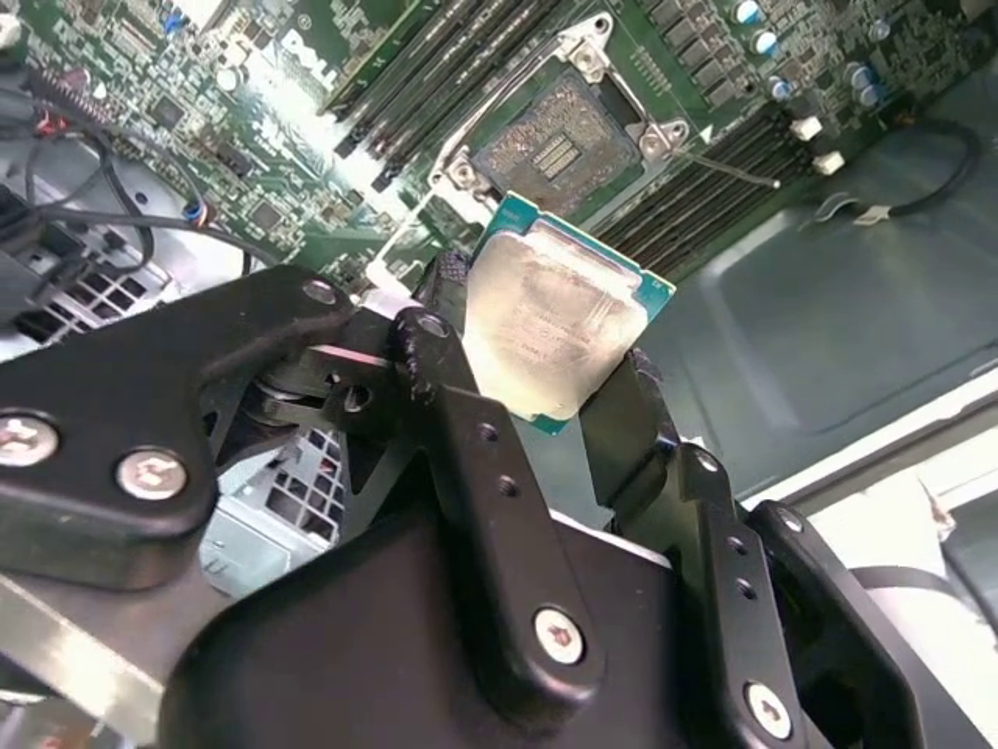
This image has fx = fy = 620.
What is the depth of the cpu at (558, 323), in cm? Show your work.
Physical span ≈ 4.4 cm
Edges: (474, 254), (614, 369)
Span in the image = √((614 − 474)² + (369 − 254)²) = 181 px
Distance = focal length × physical span / span in the image = 620 × 4.4 / 181 = 15.1 cm
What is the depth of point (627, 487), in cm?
12.8
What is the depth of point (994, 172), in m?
0.218
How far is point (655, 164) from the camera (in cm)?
27.7
